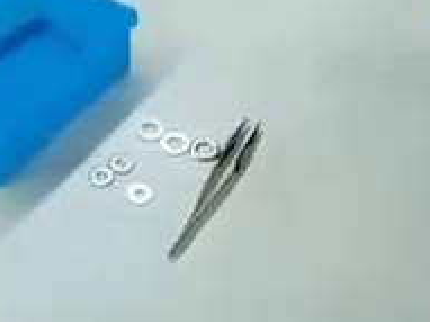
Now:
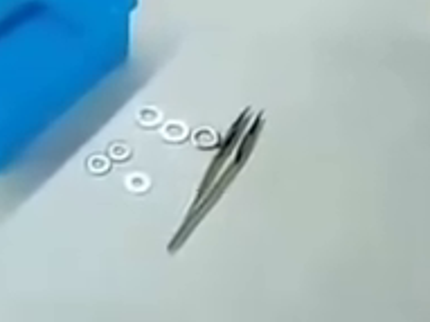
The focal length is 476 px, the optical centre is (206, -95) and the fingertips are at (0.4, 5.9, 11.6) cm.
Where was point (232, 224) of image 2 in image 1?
[233, 233]
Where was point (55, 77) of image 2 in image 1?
[58, 94]
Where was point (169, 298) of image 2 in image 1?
[172, 307]
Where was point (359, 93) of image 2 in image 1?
[356, 104]
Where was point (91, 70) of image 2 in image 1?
[92, 86]
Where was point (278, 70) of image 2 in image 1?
[276, 84]
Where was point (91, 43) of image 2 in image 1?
[92, 60]
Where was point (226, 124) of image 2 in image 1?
[225, 136]
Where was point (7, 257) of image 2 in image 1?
[13, 266]
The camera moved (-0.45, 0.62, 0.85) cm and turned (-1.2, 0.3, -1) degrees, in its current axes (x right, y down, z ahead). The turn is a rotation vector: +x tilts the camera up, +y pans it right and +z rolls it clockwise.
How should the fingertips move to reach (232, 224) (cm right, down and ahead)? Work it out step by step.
Match in image 1: (233, 233)
Lens distortion: too large to triangulate
Estimated depth ≈ 21.6 cm
Right of the camera ≈ 1.5 cm
Down from the camera ≈ 17.3 cm
From the fingertips = (right, down, depth) − fingertips = (1.5, 17.3, 21.6) − (0.4, 5.9, 11.6) = (1.1, 11.4, 10.0) cm
Would the fingertips close on that exact spot? no
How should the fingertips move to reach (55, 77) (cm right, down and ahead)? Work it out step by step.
Match in image 1: (58, 94)
Lens distortion: too large to triangulate
Estimated depth ≈ 26.3 cm
Right of the camera ≈ -9.1 cm
Down from the camera ≈ 10.4 cm
From the fingertips = (right, down, depth) − fingertips = (-9.1, 10.4, 26.3) − (0.4, 5.9, 11.6) = (-9.5, 4.5, 14.7) cm
Would the fingertips close on that exact spot? no
